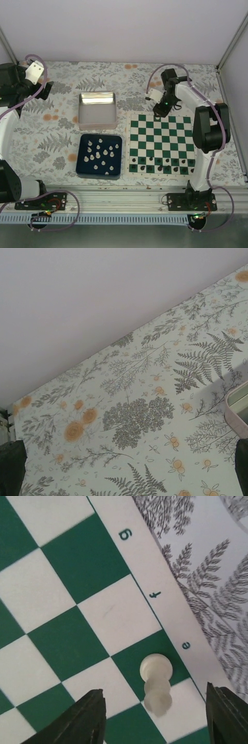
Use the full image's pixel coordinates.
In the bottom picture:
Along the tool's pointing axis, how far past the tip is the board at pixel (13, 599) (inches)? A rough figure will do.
2 inches
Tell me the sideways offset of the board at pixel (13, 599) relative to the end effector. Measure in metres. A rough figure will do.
0.09 metres left
